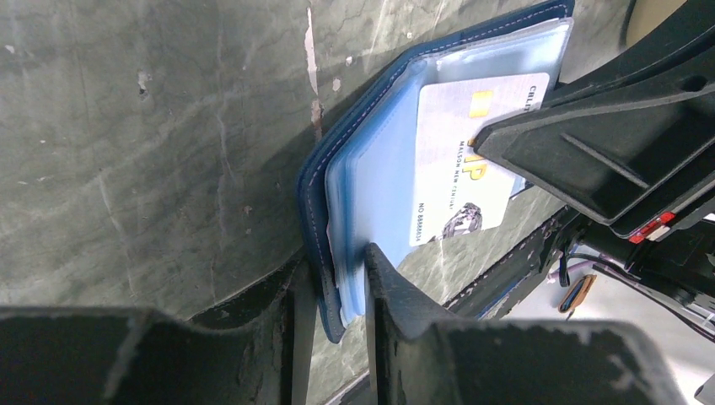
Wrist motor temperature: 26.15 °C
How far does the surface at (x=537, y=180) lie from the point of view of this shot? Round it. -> 17 centimetres
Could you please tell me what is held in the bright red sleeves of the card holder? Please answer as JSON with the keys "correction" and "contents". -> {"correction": "The sleeves are clear and bluish, not bright red.", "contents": "a pale card with dark text and a dark picture in one corner"}
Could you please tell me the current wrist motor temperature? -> The wrist motor temperature is 26.15 °C.
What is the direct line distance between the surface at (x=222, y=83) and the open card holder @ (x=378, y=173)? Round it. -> 6 centimetres
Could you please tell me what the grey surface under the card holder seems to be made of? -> It seems to be made of stone, or a stone-like material with a marbled look.
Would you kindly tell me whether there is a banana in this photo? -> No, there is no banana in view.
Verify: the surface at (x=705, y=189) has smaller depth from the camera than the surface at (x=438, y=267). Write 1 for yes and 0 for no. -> 1
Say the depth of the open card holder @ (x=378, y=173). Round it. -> 13 centimetres
